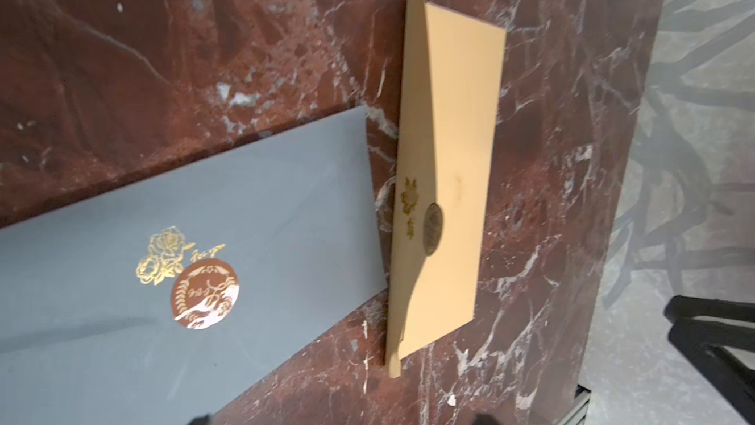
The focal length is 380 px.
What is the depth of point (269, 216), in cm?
18.1
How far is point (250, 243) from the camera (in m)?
0.177
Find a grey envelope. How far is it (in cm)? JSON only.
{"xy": [5, 375], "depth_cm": 12.7}
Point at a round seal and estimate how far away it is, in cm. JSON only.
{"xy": [206, 285], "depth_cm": 16.8}
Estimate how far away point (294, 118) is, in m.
0.183
